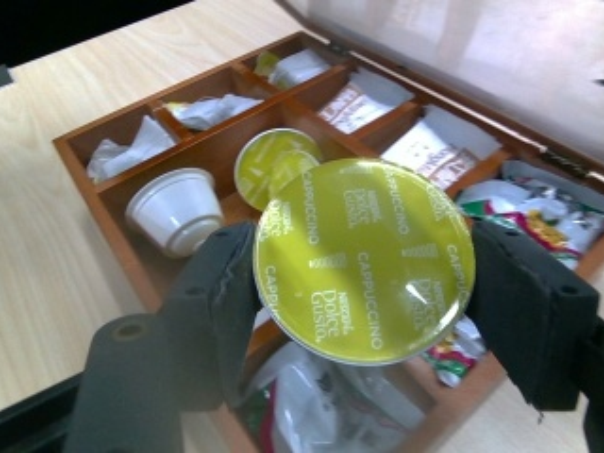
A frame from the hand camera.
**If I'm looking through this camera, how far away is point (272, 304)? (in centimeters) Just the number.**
8.7

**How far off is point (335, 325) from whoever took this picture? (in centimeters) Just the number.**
8.4

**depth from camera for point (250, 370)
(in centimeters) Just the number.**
15.9

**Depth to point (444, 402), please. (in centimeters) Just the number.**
13.1

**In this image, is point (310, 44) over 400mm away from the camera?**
no

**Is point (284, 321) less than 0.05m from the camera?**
no

